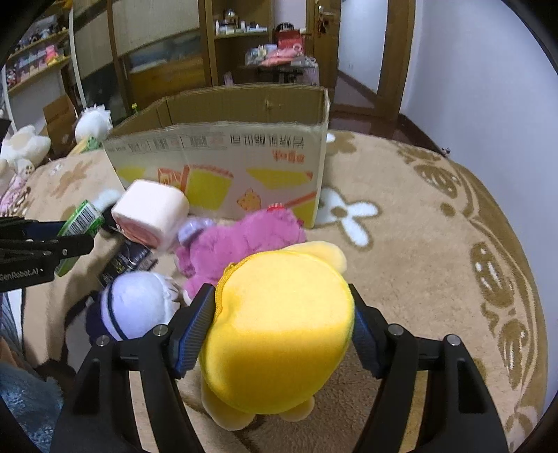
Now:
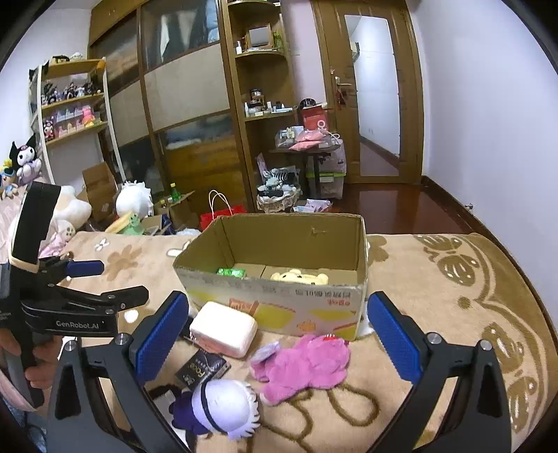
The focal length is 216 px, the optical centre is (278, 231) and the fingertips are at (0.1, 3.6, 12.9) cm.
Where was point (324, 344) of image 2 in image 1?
[268, 216]
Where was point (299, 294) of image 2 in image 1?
[235, 144]
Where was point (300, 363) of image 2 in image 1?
[233, 243]
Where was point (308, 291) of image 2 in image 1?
[247, 137]
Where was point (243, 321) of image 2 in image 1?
[171, 196]
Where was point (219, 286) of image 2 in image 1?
[146, 152]
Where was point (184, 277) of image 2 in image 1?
[112, 153]
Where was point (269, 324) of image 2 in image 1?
[203, 203]
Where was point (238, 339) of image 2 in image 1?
[159, 215]
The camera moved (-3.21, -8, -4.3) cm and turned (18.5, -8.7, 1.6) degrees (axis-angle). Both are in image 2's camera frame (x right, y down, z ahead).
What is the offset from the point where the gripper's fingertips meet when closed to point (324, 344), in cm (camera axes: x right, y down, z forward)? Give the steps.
Same point in image 1: (268, 216)
Lens distortion: too large to triangulate
Depth ≈ 20.6 cm
Right of the camera ≈ 5.0 cm
Down from the camera ≈ 12.2 cm
Offset = (right, down, depth) − fingertips = (5.0, 12.2, 20.6) − (0.1, 3.6, 12.9) = (4.9, 8.6, 7.7) cm
Between the fingers? no
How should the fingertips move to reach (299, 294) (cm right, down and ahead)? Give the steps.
Same point in image 1: (235, 144)
Lens distortion: too large to triangulate
Depth ≈ 21.7 cm
Right of the camera ≈ 2.2 cm
Down from the camera ≈ 6.6 cm
Offset = (right, down, depth) − fingertips = (2.2, 6.6, 21.7) − (0.1, 3.6, 12.9) = (2.1, 3.0, 8.8) cm
Between the fingers? no
